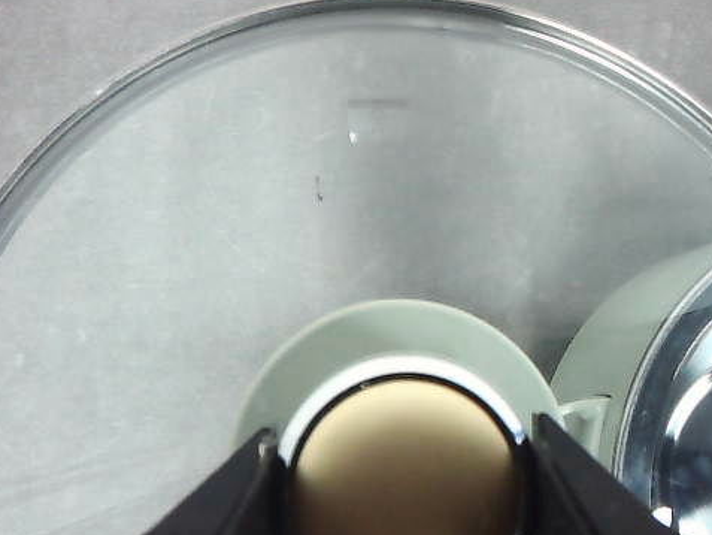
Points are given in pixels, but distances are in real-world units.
**Distance between the point at (694, 316) and the point at (424, 53) please
No need to be exact. Write numbers in words.**
twenty-four centimetres

**What's the depth of the point at (123, 88) in this frame? No need to be exact. Write numbers in words.**
eighteen centimetres

**I'd like the distance from the camera to the point at (706, 302). No need to be exact. Write numbers in words.**
twenty-four centimetres

**I need to know if the point at (17, 467) is closer than 57 centimetres to the camera. Write 1 for yes and 0 for no.**
1

**Estimate the camera's range to the point at (424, 53). No need to be exact. Write numbers in words.**
forty-one centimetres

